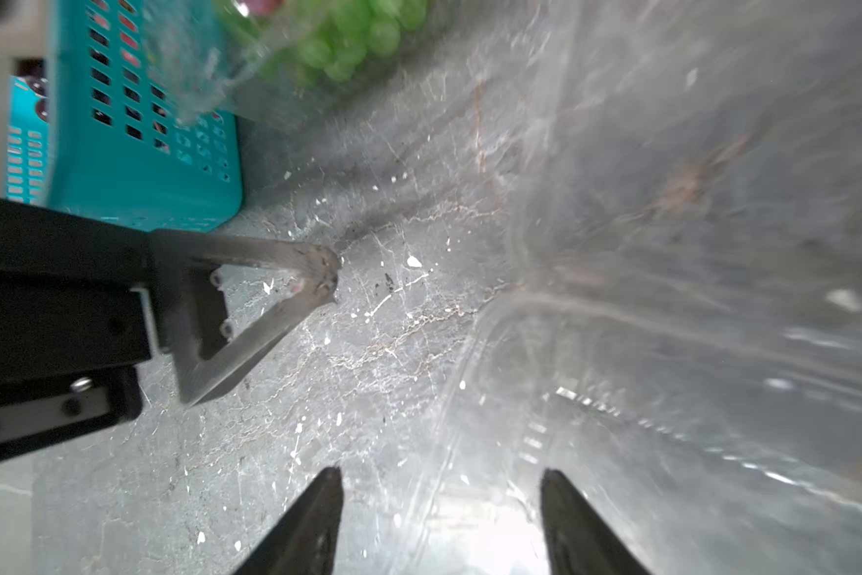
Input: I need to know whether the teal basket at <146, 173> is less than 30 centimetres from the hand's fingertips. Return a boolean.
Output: true
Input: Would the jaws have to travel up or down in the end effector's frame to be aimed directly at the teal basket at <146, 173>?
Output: up
